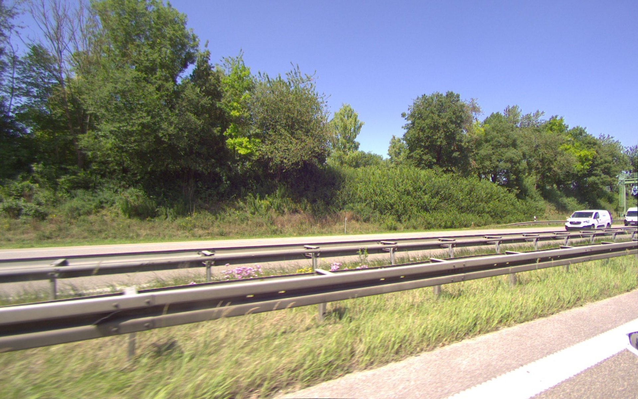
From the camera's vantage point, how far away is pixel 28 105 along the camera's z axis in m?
22.5

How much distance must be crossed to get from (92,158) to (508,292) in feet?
98.3

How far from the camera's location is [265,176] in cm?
3472

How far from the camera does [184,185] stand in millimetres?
27176

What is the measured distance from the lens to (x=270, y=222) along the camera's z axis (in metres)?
27.3

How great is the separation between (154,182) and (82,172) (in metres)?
4.66

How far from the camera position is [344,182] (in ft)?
117

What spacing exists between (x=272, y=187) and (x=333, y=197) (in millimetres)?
6078

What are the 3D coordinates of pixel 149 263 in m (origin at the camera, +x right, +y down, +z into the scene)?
(-2.54, 0.87, 4.83)

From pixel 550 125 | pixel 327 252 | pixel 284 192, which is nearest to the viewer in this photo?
pixel 327 252

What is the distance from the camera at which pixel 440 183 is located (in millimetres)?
39531

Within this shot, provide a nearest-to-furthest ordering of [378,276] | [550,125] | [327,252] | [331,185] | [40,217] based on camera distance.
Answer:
[378,276] < [327,252] < [40,217] < [331,185] < [550,125]

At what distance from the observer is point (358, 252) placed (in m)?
7.37

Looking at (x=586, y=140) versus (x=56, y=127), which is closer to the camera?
(x=56, y=127)

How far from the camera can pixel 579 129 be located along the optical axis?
192 feet

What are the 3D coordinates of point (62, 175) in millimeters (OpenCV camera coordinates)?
(-17778, -1744, 22446)

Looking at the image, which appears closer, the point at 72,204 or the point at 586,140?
the point at 72,204

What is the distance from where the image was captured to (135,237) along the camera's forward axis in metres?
21.3

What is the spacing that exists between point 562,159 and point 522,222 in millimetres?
17390

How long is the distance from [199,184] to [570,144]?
208ft

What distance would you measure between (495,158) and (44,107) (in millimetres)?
54795

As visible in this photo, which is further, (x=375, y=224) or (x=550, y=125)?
(x=550, y=125)

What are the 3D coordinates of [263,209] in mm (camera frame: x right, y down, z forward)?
(-5017, 672, 28180)
